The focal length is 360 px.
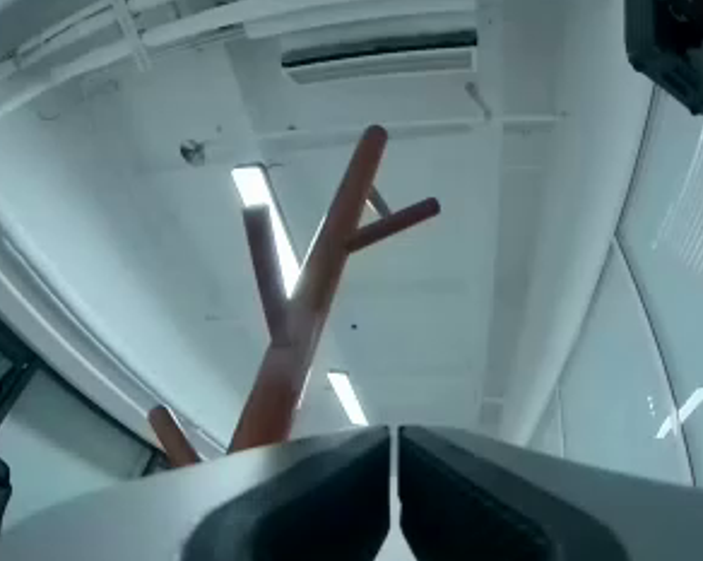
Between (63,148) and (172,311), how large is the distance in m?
1.499

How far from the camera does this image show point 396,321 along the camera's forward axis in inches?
124.40

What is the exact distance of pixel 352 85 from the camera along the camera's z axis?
1765mm

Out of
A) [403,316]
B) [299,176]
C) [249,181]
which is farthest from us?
[403,316]

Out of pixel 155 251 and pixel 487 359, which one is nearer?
pixel 155 251

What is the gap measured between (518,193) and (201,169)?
6.829 ft

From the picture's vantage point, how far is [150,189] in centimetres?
249.9

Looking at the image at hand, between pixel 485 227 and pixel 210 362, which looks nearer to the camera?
pixel 485 227

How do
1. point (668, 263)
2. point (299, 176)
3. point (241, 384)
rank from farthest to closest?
point (241, 384) → point (299, 176) → point (668, 263)

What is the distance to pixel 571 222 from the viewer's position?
59.30 inches

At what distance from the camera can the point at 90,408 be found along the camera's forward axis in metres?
2.738

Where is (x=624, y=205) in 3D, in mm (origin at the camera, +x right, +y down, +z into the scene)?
(938, -247, 1031)

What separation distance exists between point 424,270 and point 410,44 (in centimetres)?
170.5

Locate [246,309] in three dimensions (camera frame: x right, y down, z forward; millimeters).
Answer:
(-990, 278, 3410)

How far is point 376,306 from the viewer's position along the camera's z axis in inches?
120.31

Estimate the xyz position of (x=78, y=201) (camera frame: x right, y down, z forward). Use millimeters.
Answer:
(-1704, -460, 1972)

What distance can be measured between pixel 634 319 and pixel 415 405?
3655mm

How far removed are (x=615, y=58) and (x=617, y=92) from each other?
11.7cm

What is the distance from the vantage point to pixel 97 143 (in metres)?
2.009

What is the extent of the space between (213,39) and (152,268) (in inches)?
69.54

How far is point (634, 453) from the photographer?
972 millimetres

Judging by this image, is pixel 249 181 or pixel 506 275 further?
pixel 506 275

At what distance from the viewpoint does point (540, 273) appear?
213.4 centimetres
